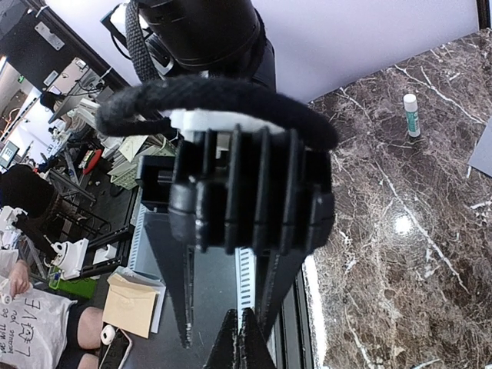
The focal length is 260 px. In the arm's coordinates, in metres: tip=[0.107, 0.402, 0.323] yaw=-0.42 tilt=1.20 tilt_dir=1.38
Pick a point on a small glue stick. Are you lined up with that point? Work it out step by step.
Small glue stick: at (409, 99)
Spot straight below the gripper: (355, 343)
Error right in the picture ≈ 0.201 m
Error up in the picture ≈ 0.322 m
Picture right, in the arm's axes = (cos(yaw), sin(yaw)) = (cos(-0.42), sin(-0.42)) = (0.913, -0.408)
Picture up, in the arm's axes = (-sin(yaw), cos(yaw)) = (0.408, 0.913)
Move = error right × picture right + error up × picture up = 0.201 × (0.913, -0.408) + 0.322 × (0.408, 0.913) = (0.315, 0.212) m
Goal = tip + move = (0.107, 0.402) + (0.315, 0.212) = (0.422, 0.614) m
Length of the move = √(0.315² + 0.212²) = 0.380 m
Lined up (within 0.02 m)? 0.380 ≥ 0.02, so no
